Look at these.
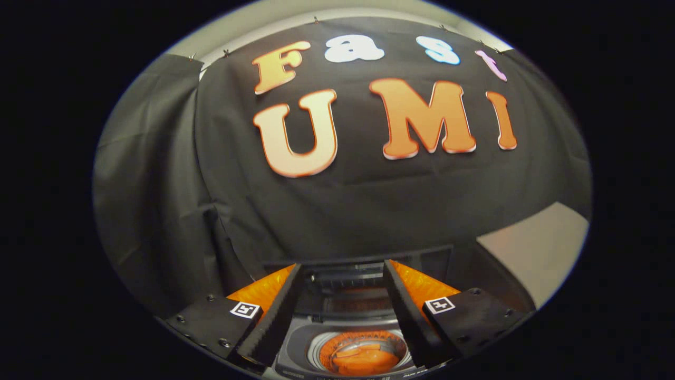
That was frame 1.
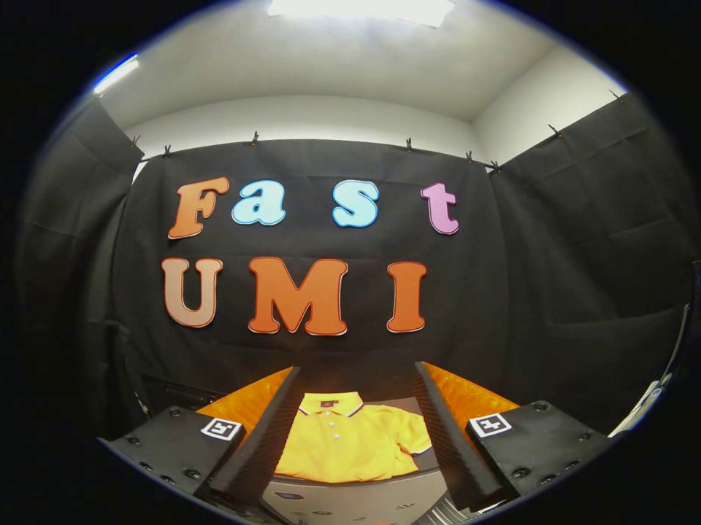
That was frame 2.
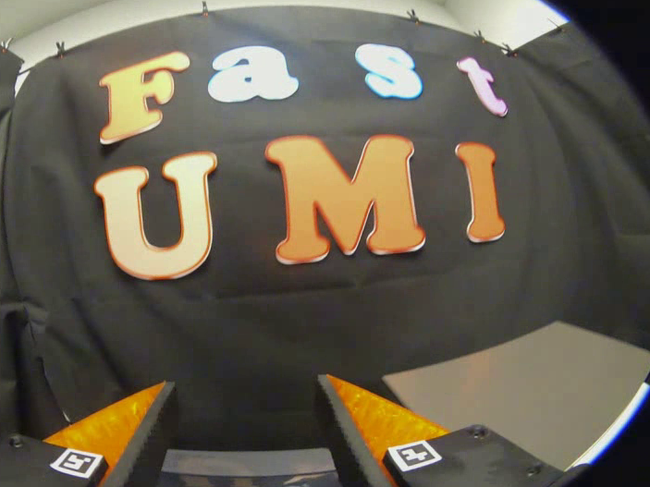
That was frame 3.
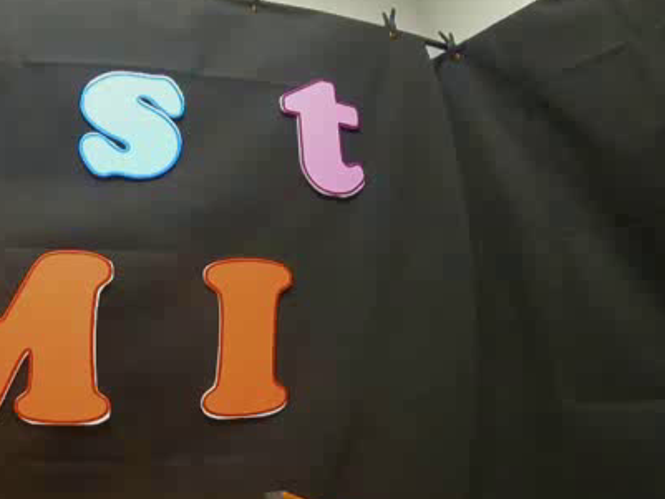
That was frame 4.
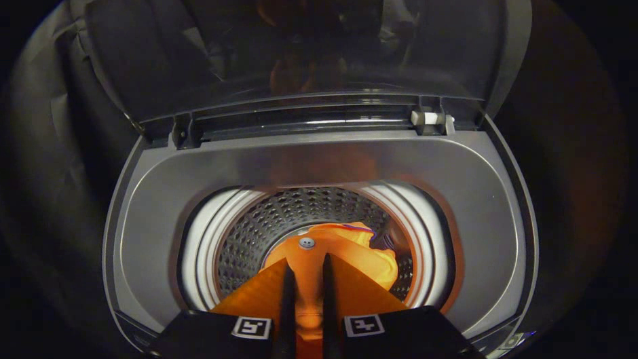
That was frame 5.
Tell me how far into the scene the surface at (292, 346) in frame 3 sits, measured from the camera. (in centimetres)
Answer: 49.2 centimeters
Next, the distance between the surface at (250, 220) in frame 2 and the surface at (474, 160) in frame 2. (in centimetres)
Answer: 113.5 centimeters
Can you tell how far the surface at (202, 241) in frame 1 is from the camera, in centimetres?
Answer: 52.4 centimeters
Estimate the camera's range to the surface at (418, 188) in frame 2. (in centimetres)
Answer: 97.4 centimeters
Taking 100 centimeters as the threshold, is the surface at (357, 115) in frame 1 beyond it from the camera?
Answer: No
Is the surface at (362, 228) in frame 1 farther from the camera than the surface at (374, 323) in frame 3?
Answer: Yes
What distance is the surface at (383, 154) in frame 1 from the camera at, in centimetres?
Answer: 53.5 centimeters
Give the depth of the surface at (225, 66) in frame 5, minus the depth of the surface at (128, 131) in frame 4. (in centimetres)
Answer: -71.9 centimeters
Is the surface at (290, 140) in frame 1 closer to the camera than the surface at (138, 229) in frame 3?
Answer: No
